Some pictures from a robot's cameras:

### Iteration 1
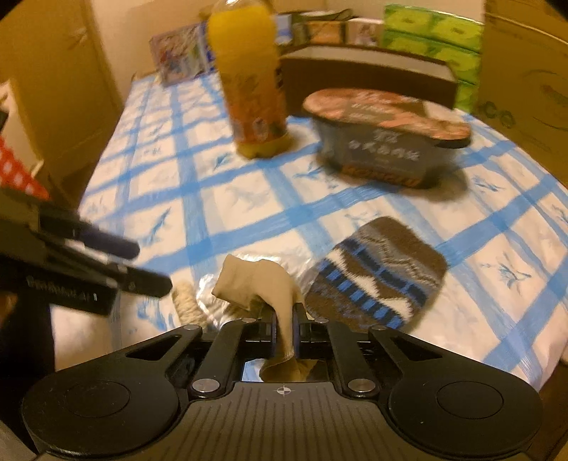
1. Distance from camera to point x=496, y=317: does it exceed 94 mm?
Yes
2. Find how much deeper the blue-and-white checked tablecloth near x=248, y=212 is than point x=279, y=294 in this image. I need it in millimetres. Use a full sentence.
Relative to point x=279, y=294, the blue-and-white checked tablecloth near x=248, y=212 is further back by 167 mm.
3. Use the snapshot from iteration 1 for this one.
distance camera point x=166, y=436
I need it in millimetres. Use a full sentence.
In camera coordinates, point x=166, y=436 has a depth of 38 mm.
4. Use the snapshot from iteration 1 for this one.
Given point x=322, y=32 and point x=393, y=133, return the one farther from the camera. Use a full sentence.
Of point x=322, y=32 and point x=393, y=133, the one farther from the camera is point x=322, y=32.

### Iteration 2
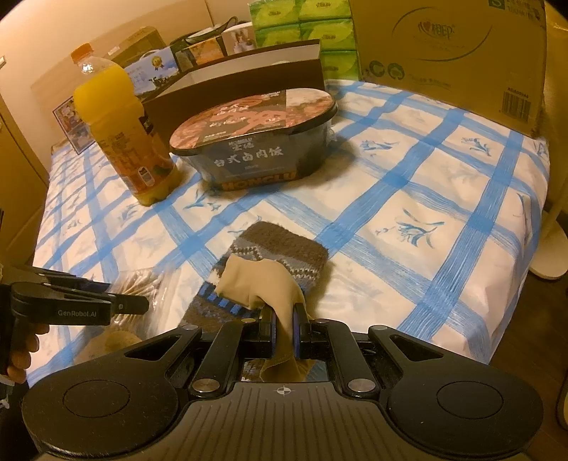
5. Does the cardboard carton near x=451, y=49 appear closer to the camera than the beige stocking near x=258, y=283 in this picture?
No
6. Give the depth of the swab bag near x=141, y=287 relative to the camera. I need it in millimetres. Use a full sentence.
In camera coordinates, the swab bag near x=141, y=287 has a depth of 266 mm.
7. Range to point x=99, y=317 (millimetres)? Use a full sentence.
In this image, the depth of point x=99, y=317 is roughly 164 mm.
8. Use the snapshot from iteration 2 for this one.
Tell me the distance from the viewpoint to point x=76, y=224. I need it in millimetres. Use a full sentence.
The estimated depth of point x=76, y=224 from the camera is 403 mm.
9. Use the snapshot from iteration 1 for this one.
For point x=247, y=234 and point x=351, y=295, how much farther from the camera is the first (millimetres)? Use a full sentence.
Depth-wise, point x=247, y=234 exceeds point x=351, y=295 by 81 mm.
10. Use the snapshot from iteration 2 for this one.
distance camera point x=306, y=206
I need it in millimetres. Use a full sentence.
Judging by eye, point x=306, y=206 is 290 mm from the camera.
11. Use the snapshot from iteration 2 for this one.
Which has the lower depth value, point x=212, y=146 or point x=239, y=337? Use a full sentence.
Weighing point x=212, y=146 against point x=239, y=337 for camera distance, the nearer is point x=239, y=337.
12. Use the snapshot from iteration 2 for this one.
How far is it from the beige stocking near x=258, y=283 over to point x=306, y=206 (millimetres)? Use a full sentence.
Measured point to point, the beige stocking near x=258, y=283 and point x=306, y=206 are 166 mm apart.
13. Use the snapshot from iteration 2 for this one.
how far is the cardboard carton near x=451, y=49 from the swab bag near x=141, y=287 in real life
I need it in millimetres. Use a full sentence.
The swab bag near x=141, y=287 and the cardboard carton near x=451, y=49 are 600 mm apart.
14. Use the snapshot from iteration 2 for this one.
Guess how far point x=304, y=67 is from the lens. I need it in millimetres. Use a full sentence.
In camera coordinates, point x=304, y=67 has a depth of 323 mm.
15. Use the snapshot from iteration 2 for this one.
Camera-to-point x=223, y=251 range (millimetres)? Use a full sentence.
Along the camera's viewing axis, point x=223, y=251 is 275 mm out.
